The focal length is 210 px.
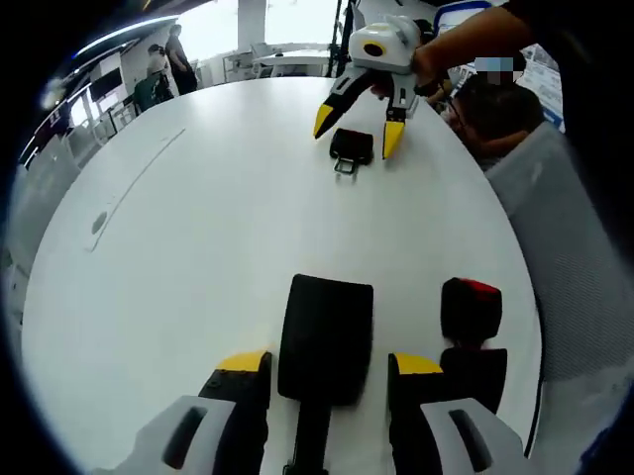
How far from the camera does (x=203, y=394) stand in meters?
0.06

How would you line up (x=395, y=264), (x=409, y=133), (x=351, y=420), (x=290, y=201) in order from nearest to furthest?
(x=351, y=420) < (x=395, y=264) < (x=290, y=201) < (x=409, y=133)

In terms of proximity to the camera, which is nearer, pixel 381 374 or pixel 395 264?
pixel 381 374

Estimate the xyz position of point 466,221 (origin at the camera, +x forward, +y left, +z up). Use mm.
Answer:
(209, -169, 36)

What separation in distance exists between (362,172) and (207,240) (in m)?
0.18

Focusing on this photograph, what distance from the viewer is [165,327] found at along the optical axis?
126mm

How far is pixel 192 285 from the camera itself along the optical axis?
147 mm

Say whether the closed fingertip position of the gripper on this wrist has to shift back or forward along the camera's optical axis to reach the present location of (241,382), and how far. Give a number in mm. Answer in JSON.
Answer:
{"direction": "back", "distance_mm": 42}

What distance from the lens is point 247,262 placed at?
162 mm

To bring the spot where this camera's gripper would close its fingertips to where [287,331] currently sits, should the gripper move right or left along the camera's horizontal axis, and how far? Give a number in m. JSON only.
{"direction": "left", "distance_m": 0.025}

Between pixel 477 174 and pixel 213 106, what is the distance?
22.41 inches

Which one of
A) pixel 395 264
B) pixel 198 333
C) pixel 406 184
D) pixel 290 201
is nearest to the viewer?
pixel 198 333

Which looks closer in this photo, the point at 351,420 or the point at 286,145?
the point at 351,420

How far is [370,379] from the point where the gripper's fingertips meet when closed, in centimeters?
4.3

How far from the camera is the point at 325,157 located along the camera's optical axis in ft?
0.79

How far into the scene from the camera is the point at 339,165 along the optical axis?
22.7 centimetres

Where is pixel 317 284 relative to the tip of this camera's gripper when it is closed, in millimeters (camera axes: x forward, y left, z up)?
(11, 8, 38)

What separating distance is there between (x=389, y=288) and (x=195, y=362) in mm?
163

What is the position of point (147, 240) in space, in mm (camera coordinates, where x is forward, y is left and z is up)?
(163, 189, 11)

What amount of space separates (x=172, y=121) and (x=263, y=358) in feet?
1.76

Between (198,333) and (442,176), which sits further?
(442,176)

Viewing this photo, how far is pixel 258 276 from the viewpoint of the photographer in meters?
0.16

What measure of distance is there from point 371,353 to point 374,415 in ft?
0.16

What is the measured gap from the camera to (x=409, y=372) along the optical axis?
3.25 inches

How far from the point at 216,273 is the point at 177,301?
0.04m

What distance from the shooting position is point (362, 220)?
7.61 inches

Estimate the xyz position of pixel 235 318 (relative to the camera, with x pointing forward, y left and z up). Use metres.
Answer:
(0.139, 0.066, -0.049)
